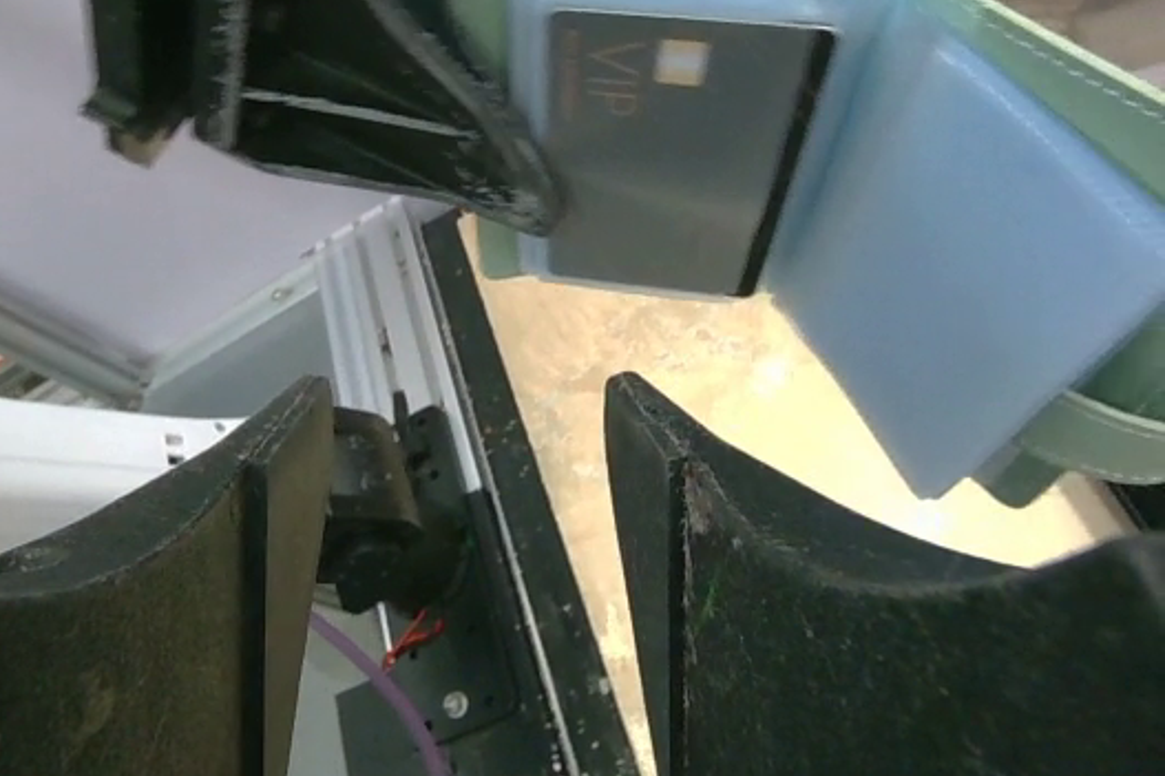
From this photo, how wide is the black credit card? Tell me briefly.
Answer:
52 mm
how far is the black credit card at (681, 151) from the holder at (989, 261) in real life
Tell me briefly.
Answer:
Just about 62 mm.
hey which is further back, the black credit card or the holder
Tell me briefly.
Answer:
The black credit card.
